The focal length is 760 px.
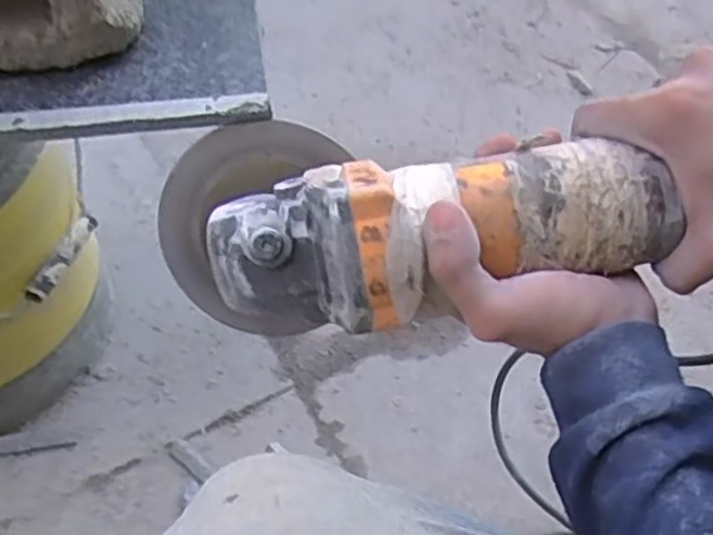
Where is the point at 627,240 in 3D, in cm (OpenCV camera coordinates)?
(11.5, -1.2, 31.5)

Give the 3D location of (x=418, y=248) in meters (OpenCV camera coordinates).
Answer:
(0.026, -0.007, 0.309)

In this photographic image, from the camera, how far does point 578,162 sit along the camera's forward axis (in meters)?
0.32

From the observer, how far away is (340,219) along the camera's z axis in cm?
30.6

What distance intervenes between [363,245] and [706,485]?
0.535 feet

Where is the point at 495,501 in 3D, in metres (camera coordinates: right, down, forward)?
(0.113, 0.191, 0.594)

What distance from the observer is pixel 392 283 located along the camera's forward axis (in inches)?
12.23

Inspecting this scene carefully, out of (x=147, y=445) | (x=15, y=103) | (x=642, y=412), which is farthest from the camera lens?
(x=147, y=445)

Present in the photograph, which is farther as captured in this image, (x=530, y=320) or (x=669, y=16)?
(x=669, y=16)

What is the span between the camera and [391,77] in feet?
3.18

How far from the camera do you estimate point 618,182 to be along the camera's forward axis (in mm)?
312

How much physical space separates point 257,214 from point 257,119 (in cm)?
6.3

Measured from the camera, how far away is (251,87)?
14.94 inches

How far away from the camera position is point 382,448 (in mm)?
623

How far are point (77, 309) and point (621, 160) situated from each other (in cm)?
47.0

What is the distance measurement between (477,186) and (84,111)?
0.18 metres

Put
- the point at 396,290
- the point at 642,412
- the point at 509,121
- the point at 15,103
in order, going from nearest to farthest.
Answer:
the point at 642,412 < the point at 396,290 < the point at 15,103 < the point at 509,121

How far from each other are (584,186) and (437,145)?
0.60m

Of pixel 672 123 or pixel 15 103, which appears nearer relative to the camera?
pixel 672 123

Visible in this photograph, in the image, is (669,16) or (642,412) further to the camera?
(669,16)

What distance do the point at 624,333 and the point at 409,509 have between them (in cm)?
11.9

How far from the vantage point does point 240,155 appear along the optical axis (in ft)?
1.25

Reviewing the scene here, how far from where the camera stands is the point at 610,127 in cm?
33.0
